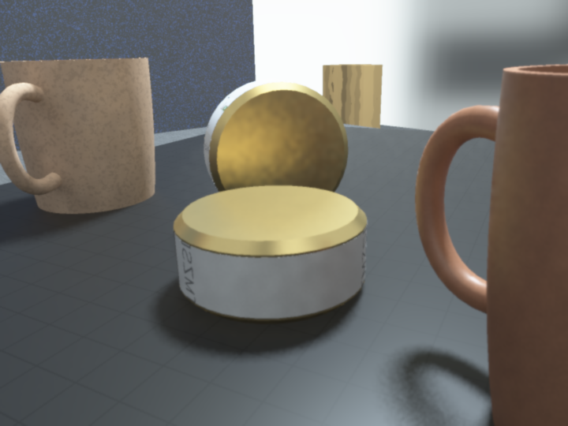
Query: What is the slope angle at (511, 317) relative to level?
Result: 85 degrees
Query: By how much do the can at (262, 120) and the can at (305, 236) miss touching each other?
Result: 26 mm
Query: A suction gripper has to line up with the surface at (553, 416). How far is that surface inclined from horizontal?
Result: 82 degrees
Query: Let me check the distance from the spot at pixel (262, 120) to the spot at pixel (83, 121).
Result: 120 mm
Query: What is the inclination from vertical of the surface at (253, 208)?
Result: 90 degrees
